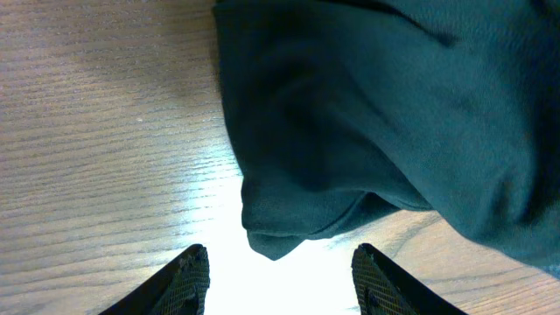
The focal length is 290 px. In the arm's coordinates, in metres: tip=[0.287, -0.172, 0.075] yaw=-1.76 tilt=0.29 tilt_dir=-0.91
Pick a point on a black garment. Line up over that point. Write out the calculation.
Black garment: at (391, 97)
Going straight down, the gripper lands at: (258, 191)
Gap right in the picture ≈ 0.068 m
Gap up in the picture ≈ 0.052 m
Picture right, in the arm's axes = (cos(yaw), sin(yaw)) = (cos(-1.76), sin(-1.76)) = (-0.188, -0.982)
Picture up, in the arm's axes = (-sin(yaw), cos(yaw)) = (0.982, -0.188)
Move = gap right × picture right + gap up × picture up = 0.068 × (-0.188, -0.982) + 0.052 × (0.982, -0.188) = (0.038, -0.077) m
Target = tip + move = (0.287, -0.172) + (0.038, -0.077) = (0.325, -0.249) m
Length of the move = √(0.038² + (-0.077)²) = 0.086 m
Lined up to begin with (within 0.02 m)? 0.086 ≥ 0.02, so no
